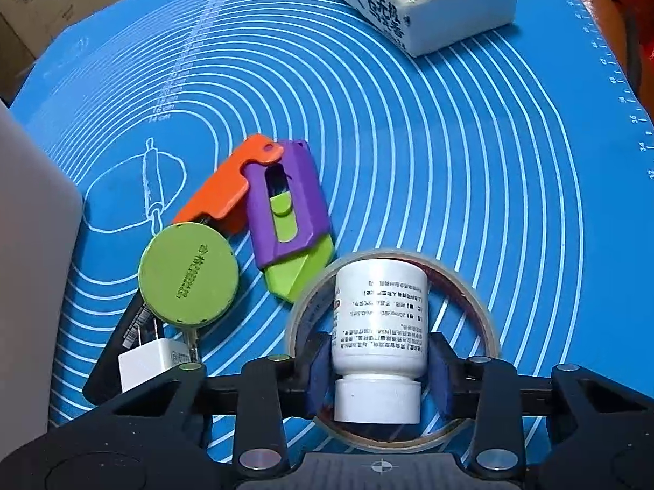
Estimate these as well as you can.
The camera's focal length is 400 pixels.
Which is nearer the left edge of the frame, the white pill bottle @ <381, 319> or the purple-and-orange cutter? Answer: the purple-and-orange cutter
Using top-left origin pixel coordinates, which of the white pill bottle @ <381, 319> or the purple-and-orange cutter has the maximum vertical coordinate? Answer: the white pill bottle
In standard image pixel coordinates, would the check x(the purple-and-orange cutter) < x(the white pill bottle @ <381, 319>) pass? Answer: yes
